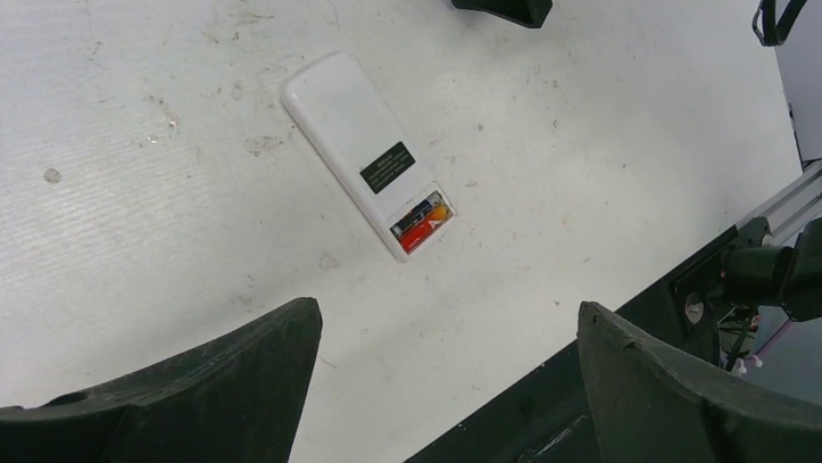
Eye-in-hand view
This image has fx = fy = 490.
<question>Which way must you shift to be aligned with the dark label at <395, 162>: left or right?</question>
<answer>Confirmed: left.</answer>
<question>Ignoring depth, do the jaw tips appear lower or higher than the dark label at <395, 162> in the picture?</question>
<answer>In the picture, the jaw tips appear lower than the dark label at <395, 162>.</answer>
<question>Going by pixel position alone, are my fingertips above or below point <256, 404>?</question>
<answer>The fingertips appear above point <256, 404> in the image.</answer>
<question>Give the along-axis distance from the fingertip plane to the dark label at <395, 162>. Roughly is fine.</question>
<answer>16 cm ahead.</answer>
